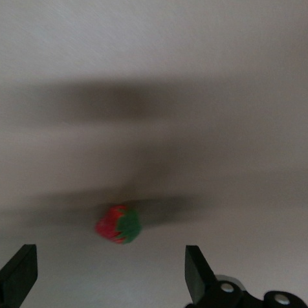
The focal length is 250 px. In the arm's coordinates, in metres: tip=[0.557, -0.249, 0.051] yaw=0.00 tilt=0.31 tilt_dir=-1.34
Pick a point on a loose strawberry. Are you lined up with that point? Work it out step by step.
Loose strawberry: pixel (118, 224)
Going straight down, the gripper lands at: (110, 207)
Error right in the picture ≈ 0.006 m
Error up in the picture ≈ -0.007 m
Picture right, in the arm's axes = (cos(yaw), sin(yaw)) = (cos(0.00), sin(0.00)) = (1.000, 0.000)
Picture up, in the arm's axes = (-sin(yaw), cos(yaw)) = (0.000, 1.000)
Move = error right × picture right + error up × picture up = 0.006 × (1.000, 0.000) + (-0.007) × (0.000, 1.000) = (0.006, -0.007) m
Target = tip + move = (0.557, -0.249) + (0.006, -0.007) = (0.563, -0.256) m
Distance to move = √(0.006² + (-0.007)²) = 0.009 m
Lined up (within 0.02 m)? 0.009 < 0.02, so yes
